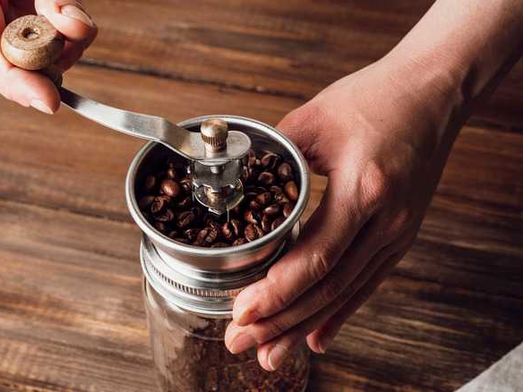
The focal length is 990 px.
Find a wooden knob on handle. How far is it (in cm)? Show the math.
Location: (33, 46)
Edge pixels: (9, 23), (61, 74)
Size in the image = sqrt((61 - 9)**2 + (74 - 23)**2) = 73 px
Real size ~ 3.2 cm
Depth = focal length * real size / size in the image = 990 * 3.2 / 73 = 43.4 cm
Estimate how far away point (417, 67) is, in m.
0.512
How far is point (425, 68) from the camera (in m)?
0.513
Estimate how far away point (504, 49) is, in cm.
52.4
